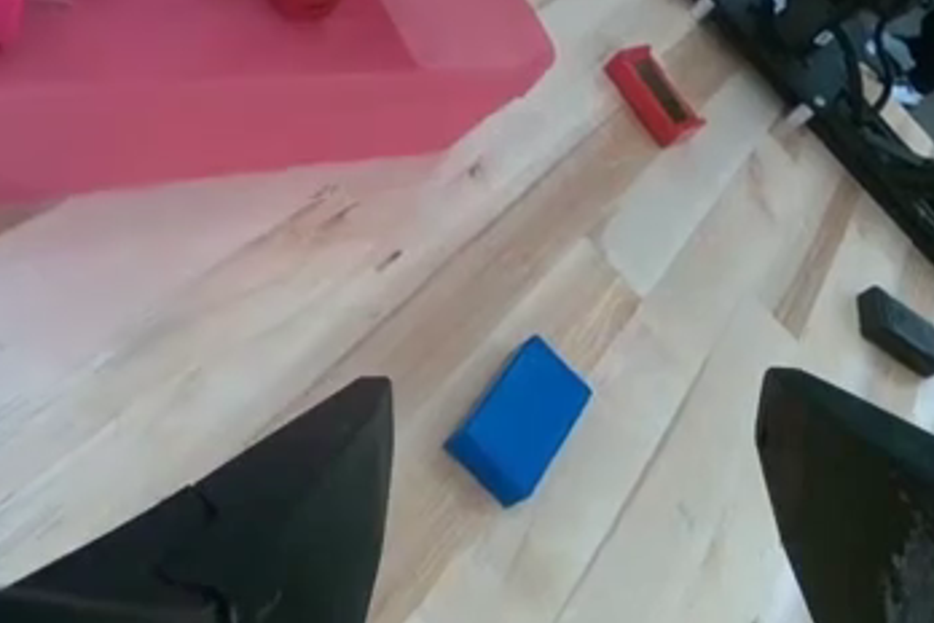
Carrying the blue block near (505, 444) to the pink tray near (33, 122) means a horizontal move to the left in the frame.
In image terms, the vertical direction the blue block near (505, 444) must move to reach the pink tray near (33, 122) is up.
